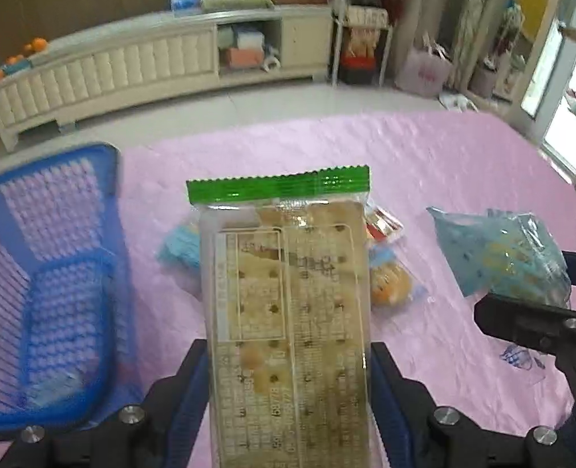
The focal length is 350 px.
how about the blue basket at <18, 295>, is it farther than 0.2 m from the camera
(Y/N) Y
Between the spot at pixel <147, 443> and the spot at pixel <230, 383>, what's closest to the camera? spot at pixel <147, 443>
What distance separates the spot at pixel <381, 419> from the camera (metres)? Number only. 0.085
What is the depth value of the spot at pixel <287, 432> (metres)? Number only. 0.095
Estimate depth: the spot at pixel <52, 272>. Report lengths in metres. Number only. 0.344
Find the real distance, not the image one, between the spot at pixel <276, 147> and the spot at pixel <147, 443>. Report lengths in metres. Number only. 0.493
